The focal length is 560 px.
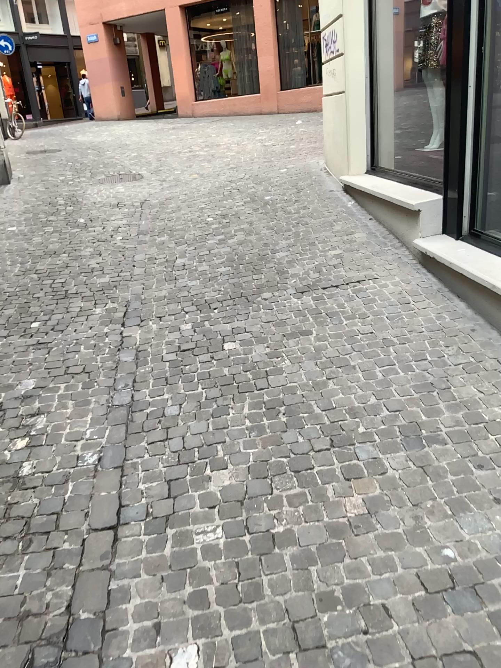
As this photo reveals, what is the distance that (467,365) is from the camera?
306 cm

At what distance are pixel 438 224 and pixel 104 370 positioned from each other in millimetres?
2696

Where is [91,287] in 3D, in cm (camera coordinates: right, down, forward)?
(-135, -34, 477)

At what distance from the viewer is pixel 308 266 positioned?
15.1 ft

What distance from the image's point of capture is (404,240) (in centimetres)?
468

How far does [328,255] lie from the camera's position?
4758 millimetres

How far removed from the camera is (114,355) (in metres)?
3.63

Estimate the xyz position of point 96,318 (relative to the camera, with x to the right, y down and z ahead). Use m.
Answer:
(-1.15, -0.06, 4.18)

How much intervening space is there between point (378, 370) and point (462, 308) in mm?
972

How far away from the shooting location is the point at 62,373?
3.45 m

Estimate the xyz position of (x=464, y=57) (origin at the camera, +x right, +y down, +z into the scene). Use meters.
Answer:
(1.49, -1.86, 3.86)

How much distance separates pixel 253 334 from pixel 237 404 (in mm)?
785

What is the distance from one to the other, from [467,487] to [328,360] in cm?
116

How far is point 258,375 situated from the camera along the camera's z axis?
10.5 ft

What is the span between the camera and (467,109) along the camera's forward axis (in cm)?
384

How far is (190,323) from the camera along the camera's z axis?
3.92m
